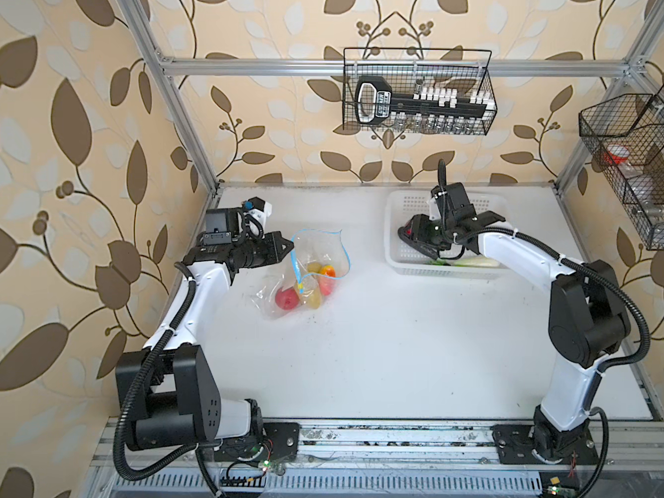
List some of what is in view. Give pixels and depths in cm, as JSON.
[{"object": "aluminium base rail", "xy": [327, 455], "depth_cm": 73.9}, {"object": "red capped clear bottle", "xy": [616, 154], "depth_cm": 82.1}]
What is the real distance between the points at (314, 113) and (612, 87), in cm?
80.5
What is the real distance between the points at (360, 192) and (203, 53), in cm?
58.6
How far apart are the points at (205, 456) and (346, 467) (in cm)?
28.3
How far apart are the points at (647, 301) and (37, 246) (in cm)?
126.7
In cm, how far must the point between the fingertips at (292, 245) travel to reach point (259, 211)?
12.2
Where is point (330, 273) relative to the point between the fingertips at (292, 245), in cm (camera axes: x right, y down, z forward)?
8.1, 7.7, 8.3
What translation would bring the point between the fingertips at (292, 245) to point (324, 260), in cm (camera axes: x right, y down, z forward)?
6.0, 5.0, 13.3
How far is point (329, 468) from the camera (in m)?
0.73
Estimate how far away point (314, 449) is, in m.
0.75
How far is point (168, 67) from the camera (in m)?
0.93
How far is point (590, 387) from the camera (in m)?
0.57
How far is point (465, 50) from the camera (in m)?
0.91
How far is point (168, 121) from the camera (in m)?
1.03
